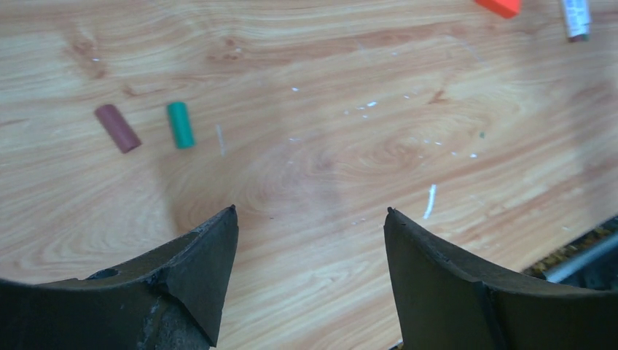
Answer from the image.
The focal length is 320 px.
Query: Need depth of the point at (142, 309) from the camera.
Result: Approximately 6.4cm
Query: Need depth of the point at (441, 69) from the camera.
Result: Approximately 30.5cm
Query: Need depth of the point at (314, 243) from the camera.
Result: Approximately 25.3cm
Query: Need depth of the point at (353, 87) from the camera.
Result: Approximately 26.9cm
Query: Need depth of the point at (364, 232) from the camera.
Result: Approximately 27.0cm
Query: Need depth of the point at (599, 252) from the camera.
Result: Approximately 39.2cm
